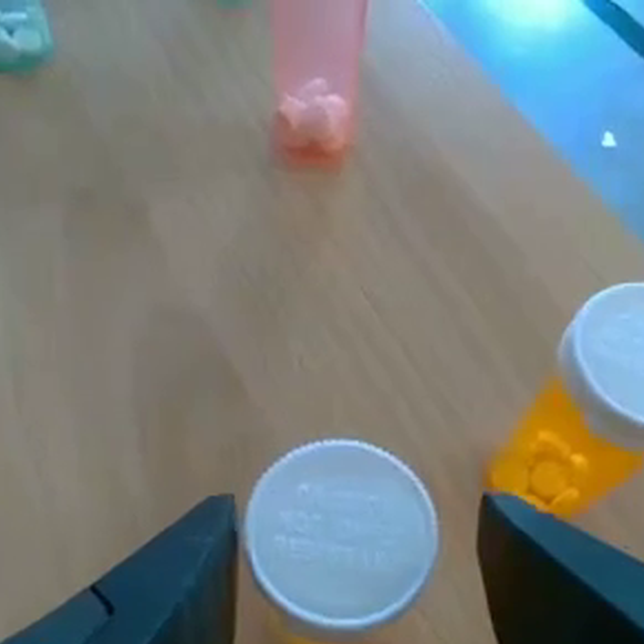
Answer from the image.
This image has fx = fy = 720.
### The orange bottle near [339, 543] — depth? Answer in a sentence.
I'd estimate 0.096 meters.

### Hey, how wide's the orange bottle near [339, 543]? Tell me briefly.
roughly 0.026 meters

